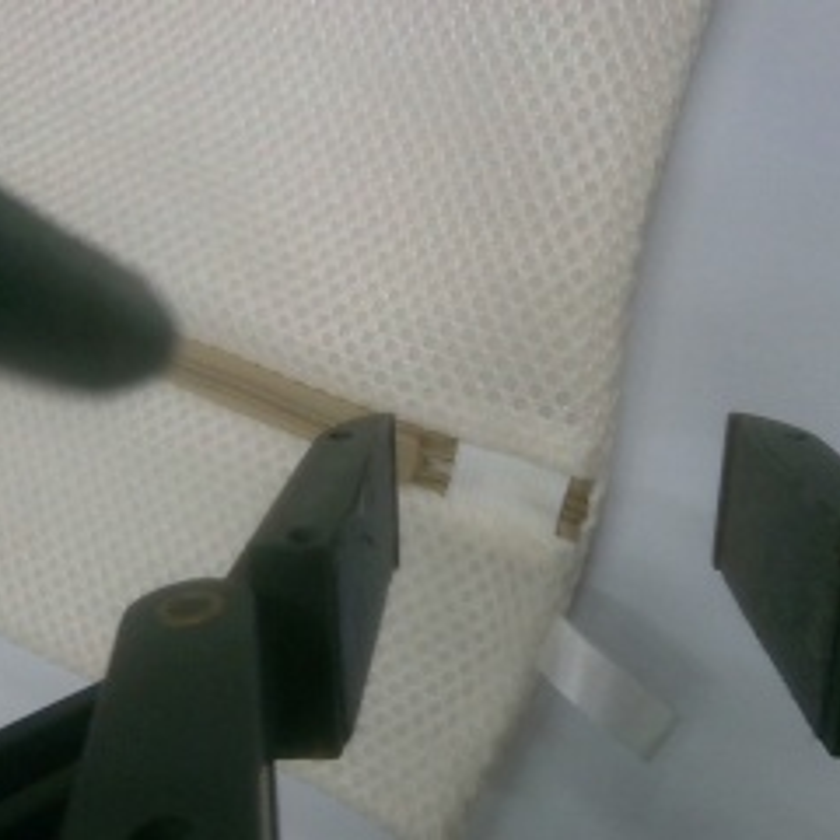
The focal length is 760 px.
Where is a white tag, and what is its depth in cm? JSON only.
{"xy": [610, 691], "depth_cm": 16.1}
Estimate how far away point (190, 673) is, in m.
0.061
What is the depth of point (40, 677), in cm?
18.7
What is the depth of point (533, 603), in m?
0.151
